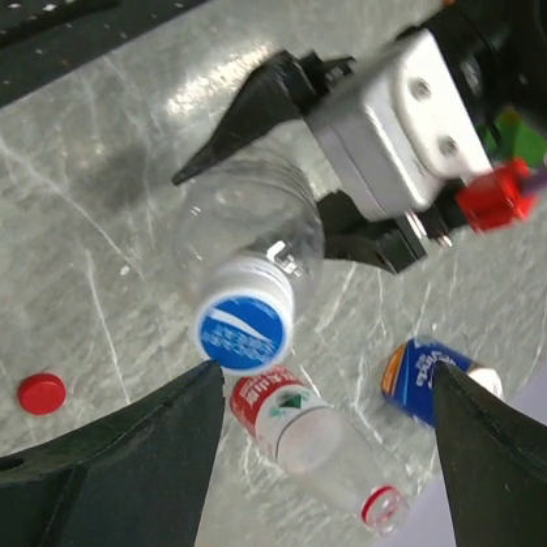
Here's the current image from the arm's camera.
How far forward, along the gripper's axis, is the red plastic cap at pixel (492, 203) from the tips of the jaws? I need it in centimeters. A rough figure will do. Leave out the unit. 5
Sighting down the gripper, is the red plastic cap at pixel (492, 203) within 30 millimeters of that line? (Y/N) N
